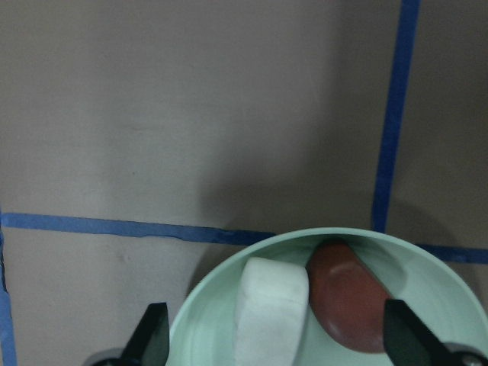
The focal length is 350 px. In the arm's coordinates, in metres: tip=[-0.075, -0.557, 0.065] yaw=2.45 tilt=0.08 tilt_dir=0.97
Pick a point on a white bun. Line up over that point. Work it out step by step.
White bun: pixel (271, 309)
Going straight down, the gripper lands at: (270, 288)
Error right in the image ~ 0.000 m
Error up in the image ~ -0.010 m
Image right, in the arm's axes = (cos(yaw), sin(yaw)) = (cos(2.45), sin(2.45)) = (-0.770, 0.638)
Image up, in the arm's axes = (-sin(yaw), cos(yaw)) = (-0.638, -0.770)
Move = error right * image right + error up * image up = 0.000 * (-0.770, 0.638) + (-0.010) * (-0.638, -0.770) = (0.006, 0.008) m
Target = tip + move = (-0.075, -0.557) + (0.006, 0.008) = (-0.069, -0.549) m
Distance to move = sqrt(0.006**2 + 0.008**2) = 0.010 m
Lined up already (within 0.02 m)? 0.010 < 0.02, so yes
